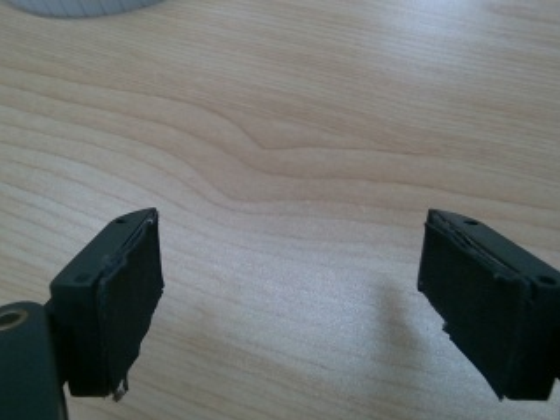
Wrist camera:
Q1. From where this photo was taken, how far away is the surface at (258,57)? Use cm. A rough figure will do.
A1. approximately 17 cm

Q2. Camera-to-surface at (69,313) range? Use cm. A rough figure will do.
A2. approximately 6 cm

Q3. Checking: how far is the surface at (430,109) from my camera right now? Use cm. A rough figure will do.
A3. approximately 16 cm

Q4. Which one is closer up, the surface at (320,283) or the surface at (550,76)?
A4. the surface at (320,283)

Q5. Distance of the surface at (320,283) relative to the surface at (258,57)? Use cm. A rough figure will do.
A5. approximately 11 cm

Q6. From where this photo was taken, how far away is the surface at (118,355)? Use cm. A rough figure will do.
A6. approximately 7 cm

